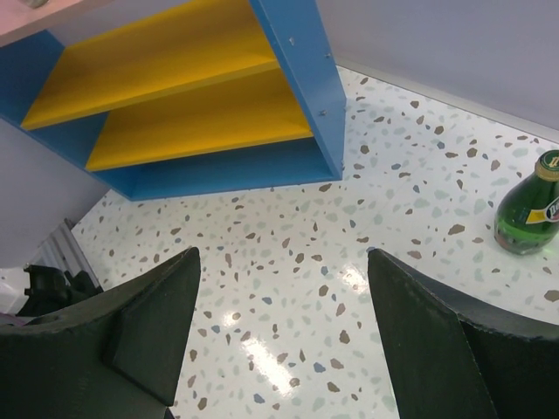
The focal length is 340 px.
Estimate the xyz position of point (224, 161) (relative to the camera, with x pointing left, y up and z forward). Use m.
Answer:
(0.136, 0.117, 0.749)

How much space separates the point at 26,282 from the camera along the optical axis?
1.875 ft

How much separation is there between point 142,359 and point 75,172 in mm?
891

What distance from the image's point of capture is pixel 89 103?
1.745ft

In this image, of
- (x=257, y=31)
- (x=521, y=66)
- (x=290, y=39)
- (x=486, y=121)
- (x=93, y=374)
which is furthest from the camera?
(x=486, y=121)

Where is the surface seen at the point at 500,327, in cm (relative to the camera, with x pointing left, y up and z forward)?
(-4.1, -2.1, 6.4)

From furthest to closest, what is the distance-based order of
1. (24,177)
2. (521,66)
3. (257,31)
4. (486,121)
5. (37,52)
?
1. (24,177)
2. (37,52)
3. (486,121)
4. (521,66)
5. (257,31)

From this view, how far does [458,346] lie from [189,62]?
496 mm

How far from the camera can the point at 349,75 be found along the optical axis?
73.1 cm

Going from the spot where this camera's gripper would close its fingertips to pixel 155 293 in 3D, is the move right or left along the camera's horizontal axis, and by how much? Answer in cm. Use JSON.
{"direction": "left", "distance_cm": 3.6}

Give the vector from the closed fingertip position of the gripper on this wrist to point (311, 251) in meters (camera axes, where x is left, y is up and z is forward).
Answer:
(-0.044, -0.045, 0.432)

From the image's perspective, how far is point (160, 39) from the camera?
0.527 meters

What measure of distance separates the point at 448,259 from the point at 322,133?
0.857 feet

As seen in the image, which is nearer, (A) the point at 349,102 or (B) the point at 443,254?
(B) the point at 443,254

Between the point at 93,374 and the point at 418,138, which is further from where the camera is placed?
the point at 418,138

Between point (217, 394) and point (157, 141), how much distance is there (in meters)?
0.454

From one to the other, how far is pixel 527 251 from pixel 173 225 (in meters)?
0.624

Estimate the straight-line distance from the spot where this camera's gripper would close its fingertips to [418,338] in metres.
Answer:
0.070

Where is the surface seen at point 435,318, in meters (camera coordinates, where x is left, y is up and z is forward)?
(-0.036, -0.025, 0.082)

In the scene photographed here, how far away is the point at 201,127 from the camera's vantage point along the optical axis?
615mm

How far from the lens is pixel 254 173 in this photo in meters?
0.700

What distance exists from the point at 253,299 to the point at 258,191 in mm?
216

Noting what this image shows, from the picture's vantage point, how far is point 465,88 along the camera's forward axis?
584 millimetres

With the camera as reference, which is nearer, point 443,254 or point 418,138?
point 443,254

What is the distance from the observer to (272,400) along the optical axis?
0.498 metres

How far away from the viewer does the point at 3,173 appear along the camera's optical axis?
731 millimetres

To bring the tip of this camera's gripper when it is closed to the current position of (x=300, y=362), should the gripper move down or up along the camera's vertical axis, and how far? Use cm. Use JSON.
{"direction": "down", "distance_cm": 20.2}
